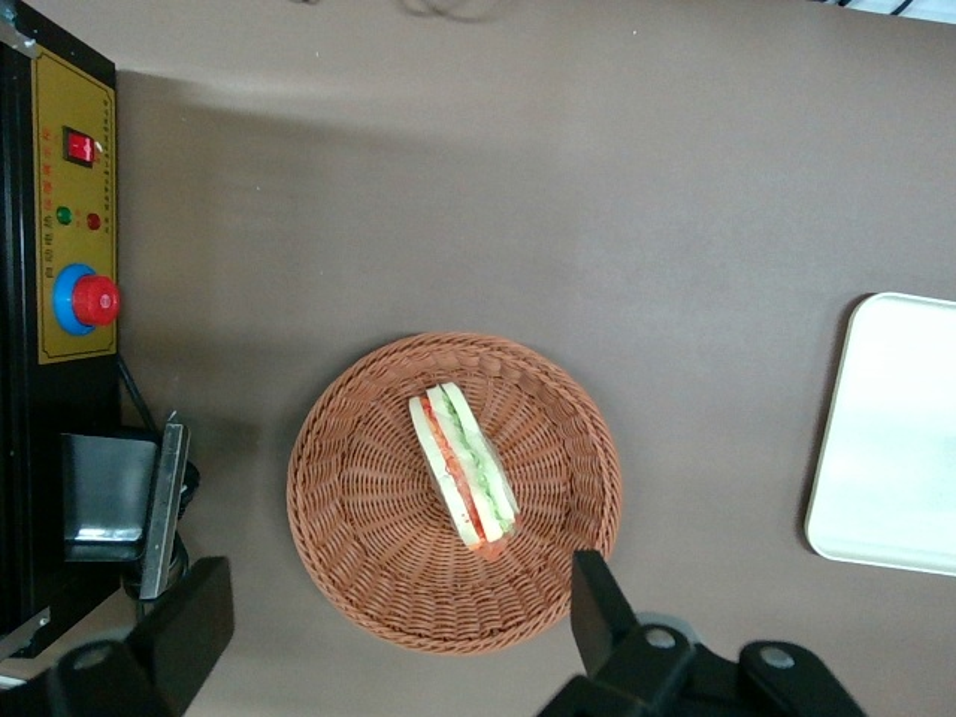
estimated width of the basket	289mm
